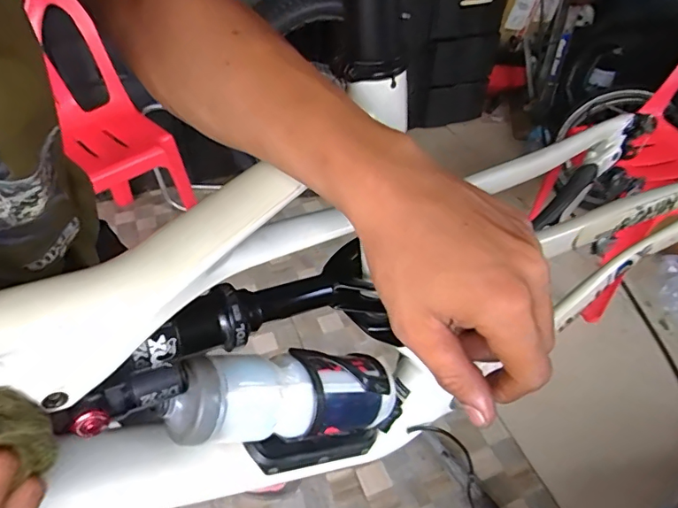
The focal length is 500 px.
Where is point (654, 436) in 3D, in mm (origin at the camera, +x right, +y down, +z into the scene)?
(808, 468, 1267)

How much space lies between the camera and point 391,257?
245 millimetres

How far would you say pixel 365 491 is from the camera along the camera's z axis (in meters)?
1.129

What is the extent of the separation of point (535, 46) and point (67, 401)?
224.1 cm

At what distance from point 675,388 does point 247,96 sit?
55.88 inches

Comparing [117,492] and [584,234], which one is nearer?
[117,492]

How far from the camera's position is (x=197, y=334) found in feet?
1.094

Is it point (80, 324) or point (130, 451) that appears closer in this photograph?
point (80, 324)

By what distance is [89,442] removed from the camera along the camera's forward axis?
1.216 feet

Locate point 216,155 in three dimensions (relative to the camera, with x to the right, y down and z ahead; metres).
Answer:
(-0.382, -0.307, 1.542)

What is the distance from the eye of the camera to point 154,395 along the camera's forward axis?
0.346 m

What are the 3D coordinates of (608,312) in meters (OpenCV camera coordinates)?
(0.807, 0.176, 1.482)

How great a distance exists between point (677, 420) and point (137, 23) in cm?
147.1

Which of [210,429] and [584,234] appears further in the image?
[584,234]

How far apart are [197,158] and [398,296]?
1.442 metres

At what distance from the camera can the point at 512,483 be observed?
1.154 metres

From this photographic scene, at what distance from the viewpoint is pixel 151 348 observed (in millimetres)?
319

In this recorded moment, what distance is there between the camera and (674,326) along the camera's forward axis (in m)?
1.467

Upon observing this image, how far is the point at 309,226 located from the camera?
13.62 inches

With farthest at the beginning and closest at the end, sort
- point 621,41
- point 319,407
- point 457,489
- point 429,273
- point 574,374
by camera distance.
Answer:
point 621,41 → point 574,374 → point 457,489 → point 319,407 → point 429,273

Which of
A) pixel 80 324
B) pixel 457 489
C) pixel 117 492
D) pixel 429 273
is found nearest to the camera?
pixel 429 273

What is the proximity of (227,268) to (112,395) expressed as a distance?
11.6cm

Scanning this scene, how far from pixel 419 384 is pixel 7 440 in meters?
0.401
